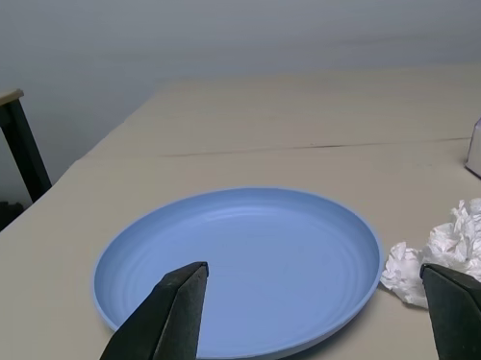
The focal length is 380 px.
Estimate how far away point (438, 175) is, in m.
0.409
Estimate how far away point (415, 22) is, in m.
1.250
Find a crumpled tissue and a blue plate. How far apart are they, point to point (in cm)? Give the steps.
Crumpled tissue: at (455, 254), depth ≈ 22.8 cm
Blue plate: at (240, 274), depth ≈ 26.7 cm
Gap across the image ≈ 13.5 cm
Depth gap = 26.7 - 22.8 = 3.9 cm
Straight-line distance = sqrt(gap across the image^2 + depth gap^2) = sqrt(13.5^2 + 3.9^2) = 14.1 cm
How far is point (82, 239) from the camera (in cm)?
33.3
